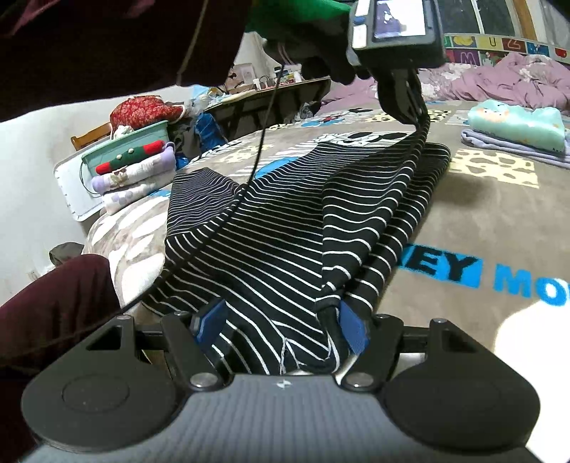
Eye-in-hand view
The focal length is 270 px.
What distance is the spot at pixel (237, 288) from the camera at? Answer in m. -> 0.196 metres
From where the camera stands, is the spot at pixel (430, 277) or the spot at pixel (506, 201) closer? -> the spot at pixel (430, 277)
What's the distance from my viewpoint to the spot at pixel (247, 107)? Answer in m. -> 2.040 metres
